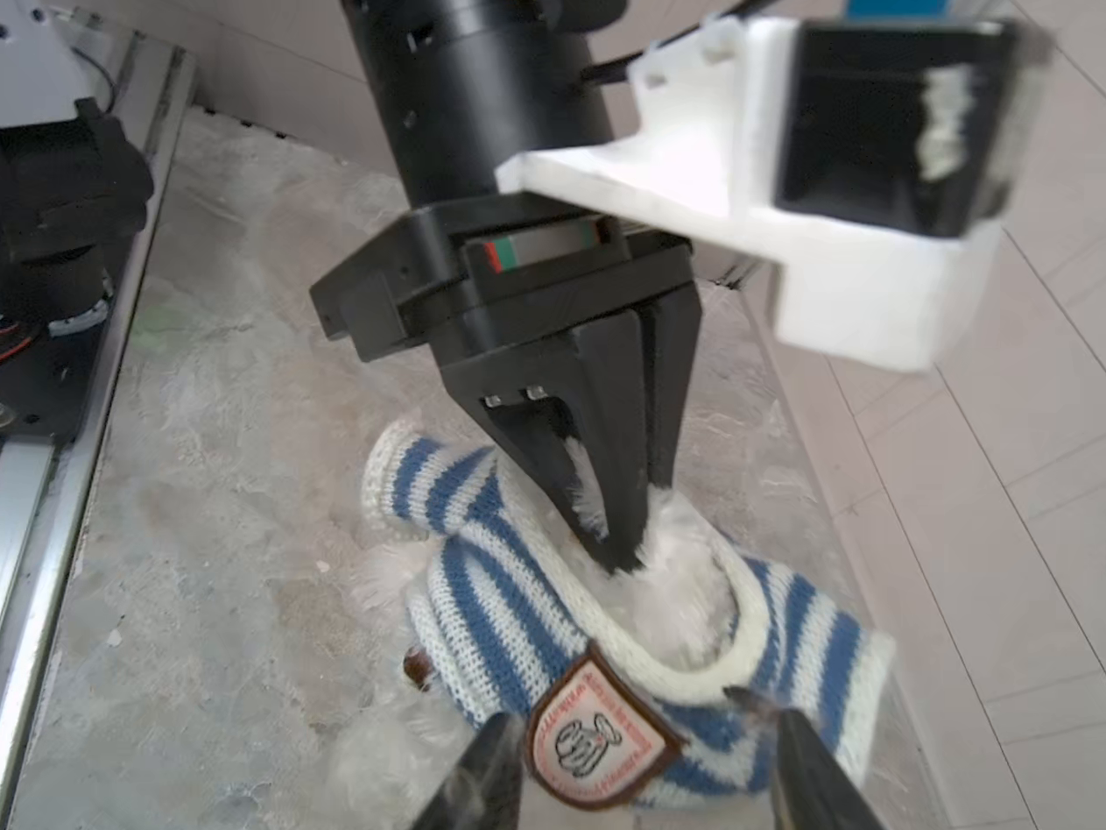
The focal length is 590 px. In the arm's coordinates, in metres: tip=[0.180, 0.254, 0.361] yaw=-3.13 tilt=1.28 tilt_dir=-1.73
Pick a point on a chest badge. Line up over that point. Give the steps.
Chest badge: pixel (595, 740)
Going straight down, the gripper lands: below the image
Gap right in the image ≈ 0.020 m
Gap up in the image ≈ 0.016 m
Image right, in the arm's axes = (cos(yaw), sin(yaw)) = (cos(-3.13), sin(-3.13)) = (-1.000, -0.012)
Image up, in the arm's axes = (-sin(yaw), cos(yaw)) = (0.012, -1.000)
Move = gap right × image right + gap up × image up = 0.020 × (-1.000, -0.012) + 0.016 × (0.012, -1.000) = (-0.020, -0.016) m
New position = tip + move = (0.180, 0.254) + (-0.020, -0.016) = (0.160, 0.238) m
Distance to move = √((-0.020)² + (-0.016)²) = 0.026 m
Already lined up (within 0.02 m)? 0.026 ≥ 0.02, so no
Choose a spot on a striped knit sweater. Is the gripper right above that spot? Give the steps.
Striped knit sweater: pixel (496, 616)
Going straight down, the gripper lands: below the image
Gap right in the image ≈ -0.007 m
Gap up in the image ≈ 0.043 m
Image right, in the arm's axes = (cos(yaw), sin(yaw)) = (cos(-3.13), sin(-3.13)) = (-1.000, -0.012)
Image up, in the arm's axes = (-sin(yaw), cos(yaw)) = (0.012, -1.000)
Move = gap right × image right + gap up × image up = -0.007 × (-1.000, -0.012) + 0.043 × (0.012, -1.000) = (0.008, -0.043) m
New position = tip + move = (0.180, 0.254) + (0.008, -0.043) = (0.188, 0.211) m
Distance to move = √(0.008² + (-0.043)²) = 0.044 m
Lined up (within 0.02 m)? 0.044 ≥ 0.02, so no
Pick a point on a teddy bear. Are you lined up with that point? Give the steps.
Teddy bear: pixel (679, 580)
Going straight down, the gripper lands: below the image
Gap right in the image ≈ 0.032 m
Gap up in the image ≈ 0.048 m
Image right, in the arm's axes = (cos(yaw), sin(yaw)) = (cos(-3.13), sin(-3.13)) = (-1.000, -0.012)
Image up, in the arm's axes = (-sin(yaw), cos(yaw)) = (0.012, -1.000)
Move = gap right × image right + gap up × image up = 0.032 × (-1.000, -0.012) + 0.048 × (0.012, -1.000) = (-0.031, -0.048) m
New position = tip + move = (0.180, 0.254) + (-0.031, -0.048) = (0.149, 0.206) m
Distance to move = √((-0.031)² + (-0.048)²) = 0.057 m
Lined up (within 0.02 m)? 0.057 ≥ 0.02, so no
